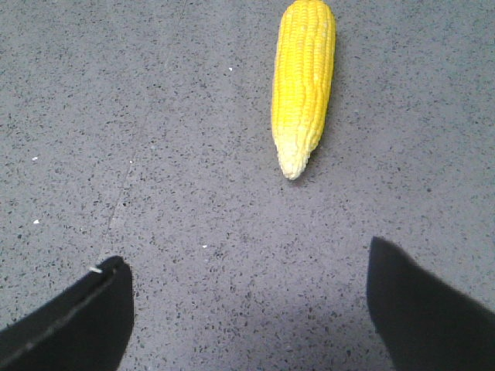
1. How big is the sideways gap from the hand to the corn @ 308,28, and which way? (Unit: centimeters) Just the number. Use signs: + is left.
-4.9
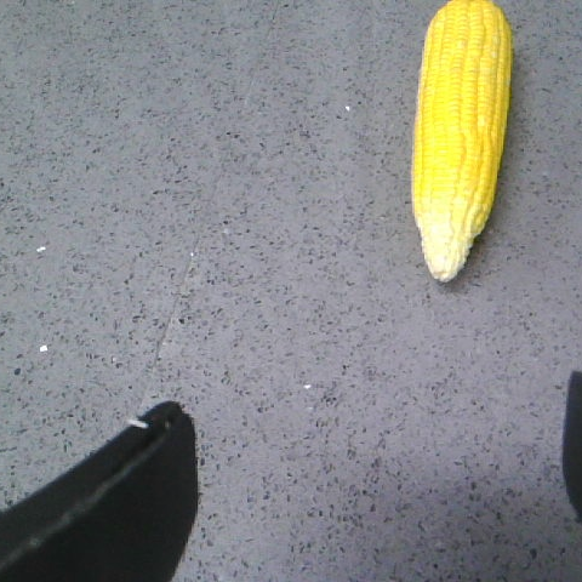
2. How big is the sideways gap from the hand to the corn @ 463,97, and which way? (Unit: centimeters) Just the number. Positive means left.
-4.3
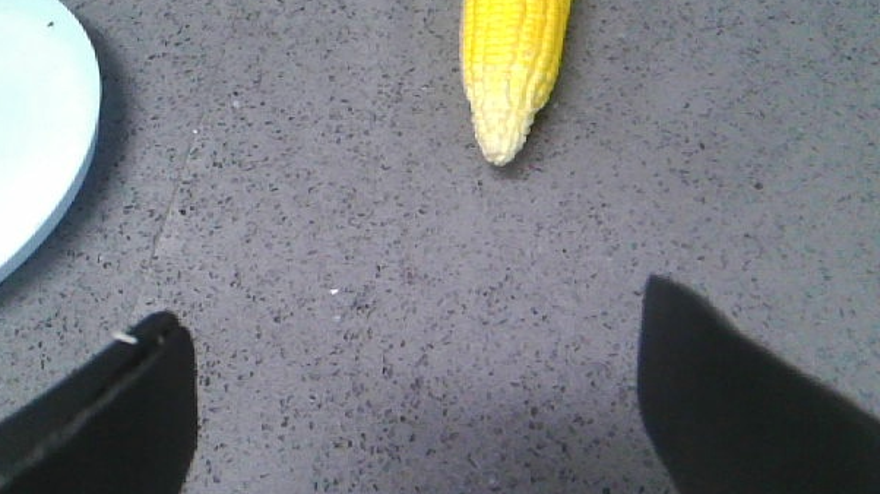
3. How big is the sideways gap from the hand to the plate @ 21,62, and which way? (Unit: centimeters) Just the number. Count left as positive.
17.8
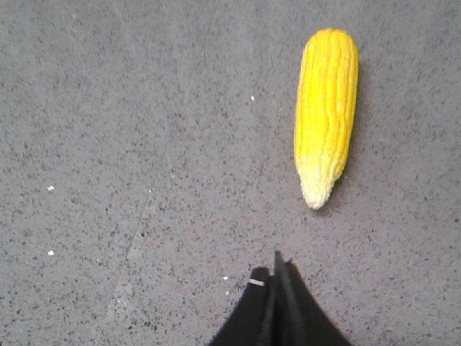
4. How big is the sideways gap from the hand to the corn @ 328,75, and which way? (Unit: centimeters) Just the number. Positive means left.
-4.5
